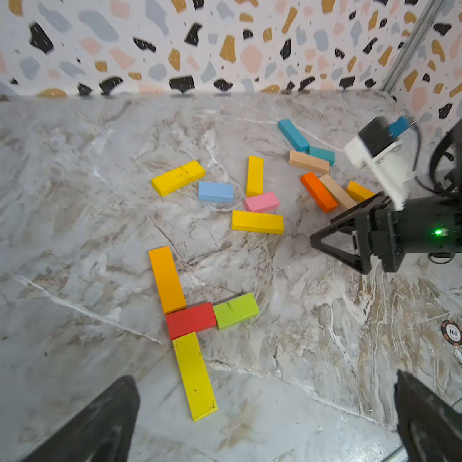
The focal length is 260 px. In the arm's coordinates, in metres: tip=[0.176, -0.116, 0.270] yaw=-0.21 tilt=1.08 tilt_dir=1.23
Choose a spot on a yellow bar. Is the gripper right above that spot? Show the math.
Yellow bar: pixel (195, 377)
Spot straight below the gripper: (211, 416)
Error right in the image ≈ -0.024 m
Error up in the image ≈ 0.037 m
Image right, in the arm's axes = (cos(yaw), sin(yaw)) = (cos(-0.21), sin(-0.21)) = (0.978, -0.208)
Image up, in the arm's axes = (-sin(yaw), cos(yaw)) = (0.208, 0.978)
Move = error right × image right + error up × image up = -0.024 × (0.978, -0.208) + 0.037 × (0.208, 0.978) = (-0.016, 0.041) m
Target = tip + move = (0.176, -0.116) + (-0.016, 0.041) = (0.160, -0.075) m
Length of the move = √((-0.016)² + 0.041²) = 0.044 m
Lined up (within 0.02 m)? 0.044 ≥ 0.02, so no
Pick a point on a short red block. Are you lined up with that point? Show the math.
Short red block: pixel (189, 319)
Spot straight below the gripper: (211, 416)
Error right in the image ≈ -0.041 m
Error up in the image ≈ 0.100 m
Image right, in the arm's axes = (cos(yaw), sin(yaw)) = (cos(-0.21), sin(-0.21)) = (0.978, -0.208)
Image up, in the arm's axes = (-sin(yaw), cos(yaw)) = (0.208, 0.978)
Move = error right × image right + error up × image up = -0.041 × (0.978, -0.208) + 0.100 × (0.208, 0.978) = (-0.019, 0.106) m
Target = tip + move = (0.176, -0.116) + (-0.019, 0.106) = (0.157, -0.010) m
Length of the move = √((-0.019)² + 0.106²) = 0.108 m
Lined up (within 0.02 m)? 0.108 ≥ 0.02, so no
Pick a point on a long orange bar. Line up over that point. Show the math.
Long orange bar: pixel (166, 280)
Spot straight below the gripper: (211, 416)
Error right in the image ≈ -0.079 m
Error up in the image ≈ 0.148 m
Image right, in the arm's axes = (cos(yaw), sin(yaw)) = (cos(-0.21), sin(-0.21)) = (0.978, -0.208)
Image up, in the arm's axes = (-sin(yaw), cos(yaw)) = (0.208, 0.978)
Move = error right × image right + error up × image up = -0.079 × (0.978, -0.208) + 0.148 × (0.208, 0.978) = (-0.046, 0.161) m
Target = tip + move = (0.176, -0.116) + (-0.046, 0.161) = (0.130, 0.045) m
Length of the move = √((-0.046)² + 0.161²) = 0.167 m
Lined up to begin with (within 0.02 m)? 0.167 ≥ 0.02, so no
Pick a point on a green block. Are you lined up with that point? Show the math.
Green block: pixel (236, 310)
Spot straight below the gripper: (211, 416)
Error right in the image ≈ 0.019 m
Error up in the image ≈ 0.116 m
Image right, in the arm's axes = (cos(yaw), sin(yaw)) = (cos(-0.21), sin(-0.21)) = (0.978, -0.208)
Image up, in the arm's axes = (-sin(yaw), cos(yaw)) = (0.208, 0.978)
Move = error right × image right + error up × image up = 0.019 × (0.978, -0.208) + 0.116 × (0.208, 0.978) = (0.043, 0.109) m
Target = tip + move = (0.176, -0.116) + (0.043, 0.109) = (0.219, -0.007) m
Length of the move = √(0.043² + 0.109²) = 0.117 m
Lined up (within 0.02 m)? 0.117 ≥ 0.02, so no
